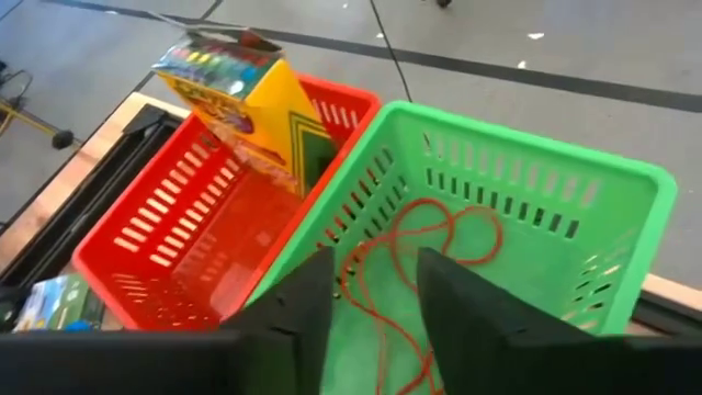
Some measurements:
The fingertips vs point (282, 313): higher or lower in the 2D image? In the 2D image, the fingertips appear higher than point (282, 313).
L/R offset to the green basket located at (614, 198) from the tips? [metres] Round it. I'd say 0.09 metres right.
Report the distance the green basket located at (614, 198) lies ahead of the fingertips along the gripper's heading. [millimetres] Around 23 millimetres forward.
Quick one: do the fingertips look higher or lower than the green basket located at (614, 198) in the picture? The fingertips are lower in the picture.
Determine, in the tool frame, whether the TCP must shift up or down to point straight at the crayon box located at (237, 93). It's up in the gripper's frame.
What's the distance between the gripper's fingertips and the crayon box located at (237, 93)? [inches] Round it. I estimate 3 inches.
